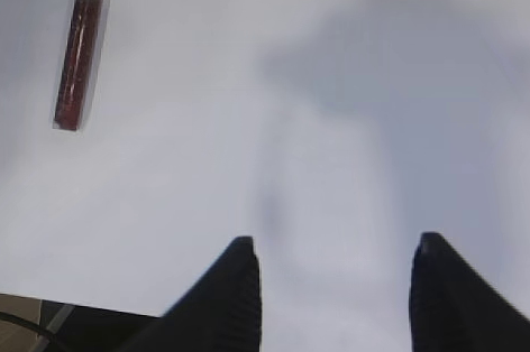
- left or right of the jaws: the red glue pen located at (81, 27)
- left
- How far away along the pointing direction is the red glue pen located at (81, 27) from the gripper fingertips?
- 25.4 cm
